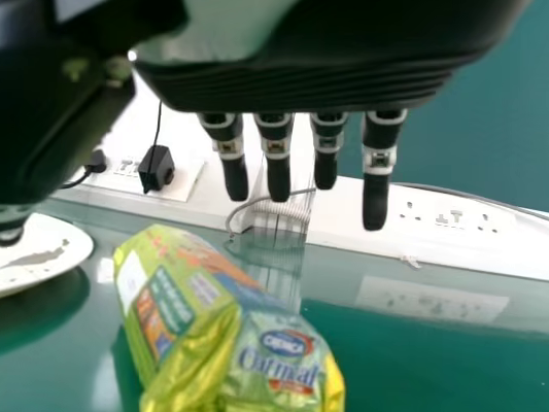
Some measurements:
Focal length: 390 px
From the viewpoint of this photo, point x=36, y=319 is 17.8 cm away.
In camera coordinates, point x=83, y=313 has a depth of 19.8 cm.
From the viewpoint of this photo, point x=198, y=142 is 60.8 cm away.
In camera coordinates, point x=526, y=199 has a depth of 51.7 cm.
